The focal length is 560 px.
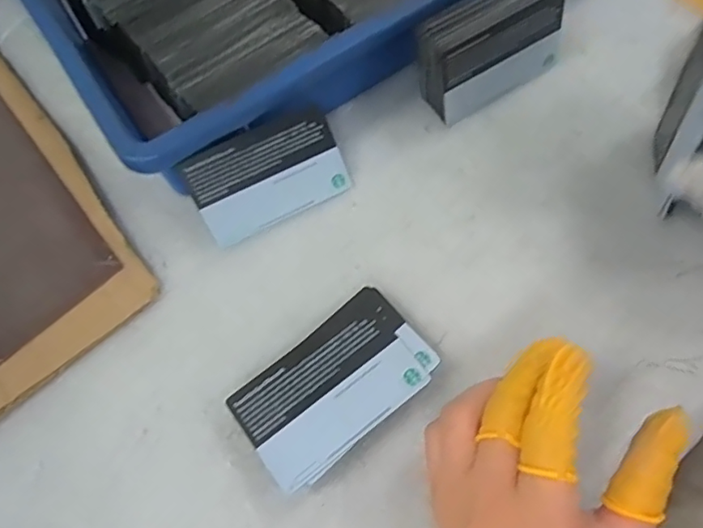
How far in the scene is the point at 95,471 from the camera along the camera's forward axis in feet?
0.899

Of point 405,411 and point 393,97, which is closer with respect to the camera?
point 405,411

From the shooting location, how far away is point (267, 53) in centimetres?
30.0

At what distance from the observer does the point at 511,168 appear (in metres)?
0.328

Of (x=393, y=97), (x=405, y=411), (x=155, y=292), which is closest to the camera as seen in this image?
(x=405, y=411)

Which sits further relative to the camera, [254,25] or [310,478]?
[254,25]

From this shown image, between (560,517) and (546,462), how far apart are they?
0.018 meters

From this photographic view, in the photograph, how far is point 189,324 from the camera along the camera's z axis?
0.304 meters

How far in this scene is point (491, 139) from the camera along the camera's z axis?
1.103 ft

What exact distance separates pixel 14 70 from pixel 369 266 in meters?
0.277

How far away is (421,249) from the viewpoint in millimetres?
308

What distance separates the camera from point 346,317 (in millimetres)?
281

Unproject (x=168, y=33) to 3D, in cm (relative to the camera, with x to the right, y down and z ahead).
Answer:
(-10.1, -12.7, 30.8)

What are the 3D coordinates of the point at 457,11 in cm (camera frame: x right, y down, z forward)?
(5.9, -14.1, 31.2)

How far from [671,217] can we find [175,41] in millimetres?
288

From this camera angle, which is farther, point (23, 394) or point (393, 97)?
point (393, 97)

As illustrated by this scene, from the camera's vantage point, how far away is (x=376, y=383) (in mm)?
269

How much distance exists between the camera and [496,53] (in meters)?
0.317

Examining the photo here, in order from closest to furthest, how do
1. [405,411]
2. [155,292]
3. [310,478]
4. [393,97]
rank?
[310,478]
[405,411]
[155,292]
[393,97]

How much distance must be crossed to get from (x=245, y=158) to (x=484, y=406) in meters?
0.180

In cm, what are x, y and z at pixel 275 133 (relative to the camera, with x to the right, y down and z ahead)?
(-4.2, -7.2, 30.8)

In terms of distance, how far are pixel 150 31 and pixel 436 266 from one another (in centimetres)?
20.4

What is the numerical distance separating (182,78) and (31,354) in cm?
16.5
